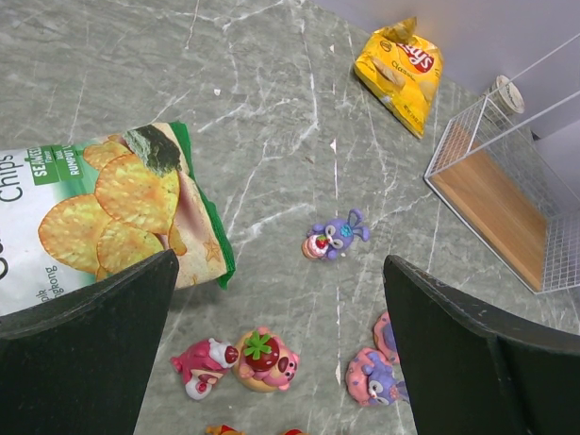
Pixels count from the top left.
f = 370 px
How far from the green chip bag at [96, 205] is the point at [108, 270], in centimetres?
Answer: About 4.7 centimetres
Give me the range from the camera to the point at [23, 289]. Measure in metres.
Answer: About 0.227 metres
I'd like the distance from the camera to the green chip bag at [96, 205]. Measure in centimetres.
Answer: About 25.9 centimetres
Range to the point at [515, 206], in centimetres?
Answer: About 70.5 centimetres
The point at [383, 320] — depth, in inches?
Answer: About 17.6 inches
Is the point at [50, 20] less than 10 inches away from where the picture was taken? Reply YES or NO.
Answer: NO
